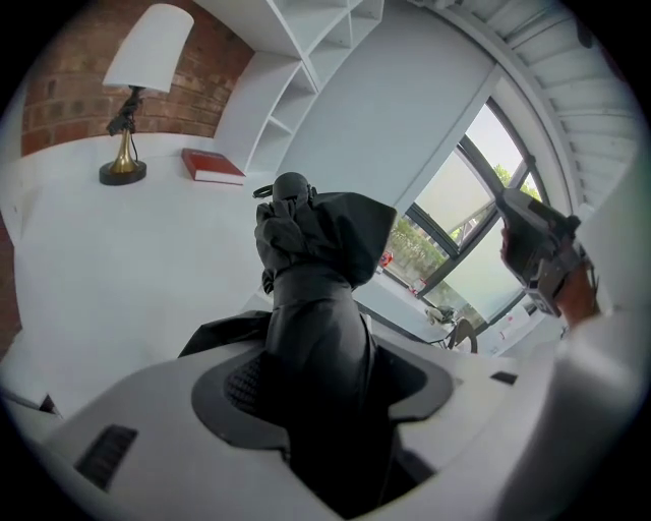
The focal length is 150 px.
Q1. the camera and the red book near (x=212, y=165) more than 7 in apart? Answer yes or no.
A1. yes

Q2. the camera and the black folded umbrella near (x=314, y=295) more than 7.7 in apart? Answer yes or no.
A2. no

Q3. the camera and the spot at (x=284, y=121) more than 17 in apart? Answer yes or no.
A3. yes

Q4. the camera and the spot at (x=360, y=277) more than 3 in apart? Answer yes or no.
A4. yes

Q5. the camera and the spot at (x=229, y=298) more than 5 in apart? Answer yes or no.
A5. yes

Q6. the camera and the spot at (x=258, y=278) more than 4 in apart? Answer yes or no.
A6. yes

